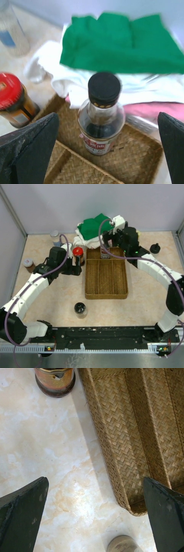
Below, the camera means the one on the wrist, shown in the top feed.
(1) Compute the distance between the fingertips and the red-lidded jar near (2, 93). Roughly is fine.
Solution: 20 centimetres
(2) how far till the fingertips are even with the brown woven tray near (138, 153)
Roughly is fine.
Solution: 5 centimetres
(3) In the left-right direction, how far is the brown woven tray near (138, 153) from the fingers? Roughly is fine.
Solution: right 6 centimetres
